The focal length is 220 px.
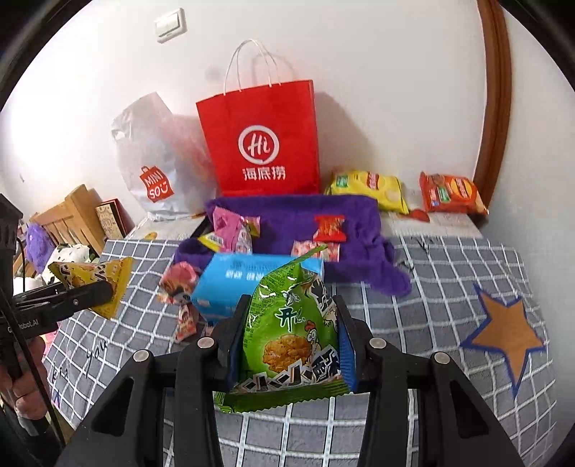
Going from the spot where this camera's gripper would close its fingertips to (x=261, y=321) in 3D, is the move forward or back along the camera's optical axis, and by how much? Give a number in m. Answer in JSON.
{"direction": "back", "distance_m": 0.049}

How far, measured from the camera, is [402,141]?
450mm

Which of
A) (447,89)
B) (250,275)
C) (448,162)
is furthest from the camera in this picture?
(448,162)

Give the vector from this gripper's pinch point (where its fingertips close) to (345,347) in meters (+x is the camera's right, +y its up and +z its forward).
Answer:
(0.020, -0.005, -0.048)

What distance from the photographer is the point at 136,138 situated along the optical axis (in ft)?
1.134

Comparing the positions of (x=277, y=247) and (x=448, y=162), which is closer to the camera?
(x=277, y=247)

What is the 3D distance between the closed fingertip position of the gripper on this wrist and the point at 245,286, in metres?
0.134

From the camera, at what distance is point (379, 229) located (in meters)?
0.335

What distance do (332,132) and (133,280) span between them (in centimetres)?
53.8

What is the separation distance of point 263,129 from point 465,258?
447 millimetres

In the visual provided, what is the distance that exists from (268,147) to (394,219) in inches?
11.66

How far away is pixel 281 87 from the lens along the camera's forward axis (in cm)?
31.8

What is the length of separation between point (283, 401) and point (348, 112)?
20.73 inches

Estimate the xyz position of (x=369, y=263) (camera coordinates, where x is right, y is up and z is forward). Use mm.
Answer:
(104, -25, 287)

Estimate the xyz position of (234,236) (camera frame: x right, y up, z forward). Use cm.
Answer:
(-9.0, 1.3, 34.0)

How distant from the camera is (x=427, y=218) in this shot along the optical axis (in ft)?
1.386

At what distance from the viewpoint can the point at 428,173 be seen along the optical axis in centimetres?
48.4

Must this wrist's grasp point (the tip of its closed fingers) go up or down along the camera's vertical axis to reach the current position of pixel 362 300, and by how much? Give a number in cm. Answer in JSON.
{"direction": "down", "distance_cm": 3.9}

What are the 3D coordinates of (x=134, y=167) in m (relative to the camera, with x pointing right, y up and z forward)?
(-0.382, 0.188, 0.412)

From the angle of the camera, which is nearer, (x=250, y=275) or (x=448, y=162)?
(x=250, y=275)

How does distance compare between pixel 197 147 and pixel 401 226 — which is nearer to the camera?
pixel 401 226

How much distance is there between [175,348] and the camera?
243 millimetres

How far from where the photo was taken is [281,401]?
0.076 meters

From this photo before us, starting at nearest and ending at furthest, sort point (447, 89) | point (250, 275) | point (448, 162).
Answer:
point (250, 275) → point (447, 89) → point (448, 162)

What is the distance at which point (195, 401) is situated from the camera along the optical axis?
4.8cm

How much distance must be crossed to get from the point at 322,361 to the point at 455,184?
57.1 centimetres

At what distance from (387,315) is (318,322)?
21.5 cm
